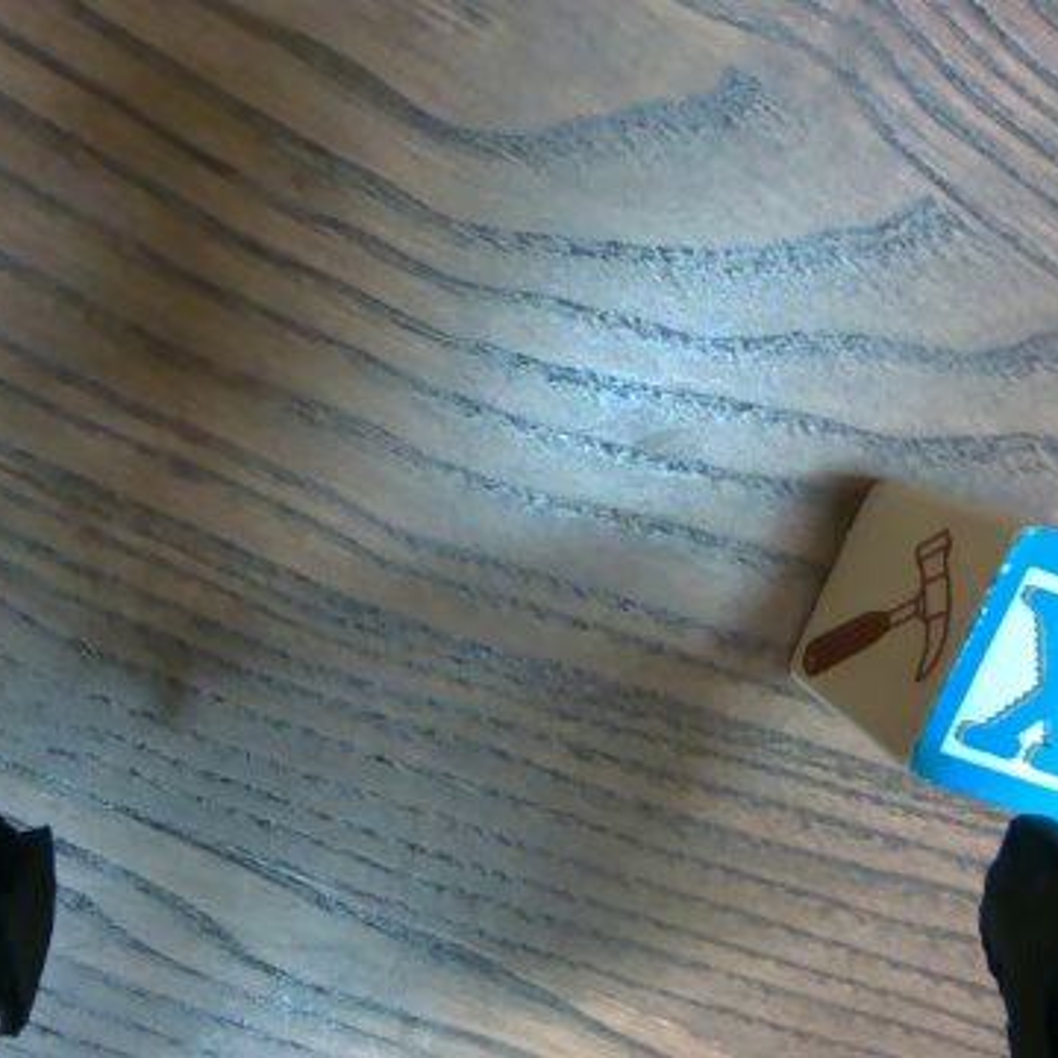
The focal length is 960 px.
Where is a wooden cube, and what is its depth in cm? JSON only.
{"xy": [1003, 648], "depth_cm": 10.5}
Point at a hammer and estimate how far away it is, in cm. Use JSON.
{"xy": [847, 642], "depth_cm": 12.4}
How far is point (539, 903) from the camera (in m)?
0.139
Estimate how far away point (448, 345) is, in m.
0.121
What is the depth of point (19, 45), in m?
0.108
